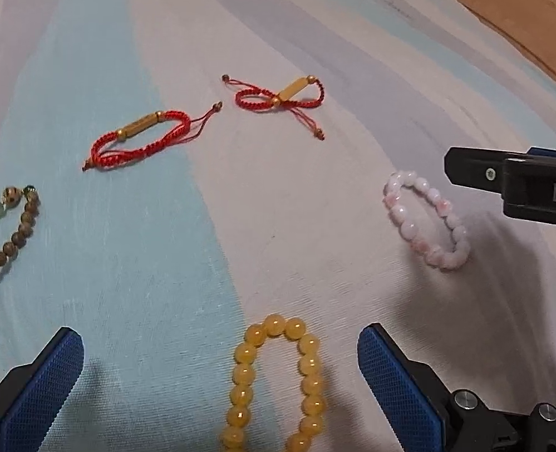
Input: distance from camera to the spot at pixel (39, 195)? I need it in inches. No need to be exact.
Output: It's roughly 7 inches from the lens.
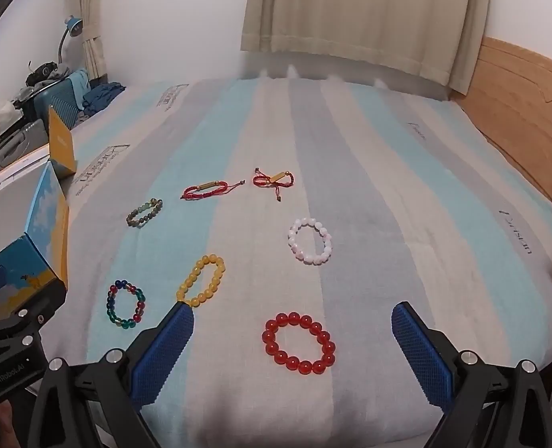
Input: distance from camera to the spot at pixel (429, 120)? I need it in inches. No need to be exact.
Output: It's roughly 35 inches from the lens.
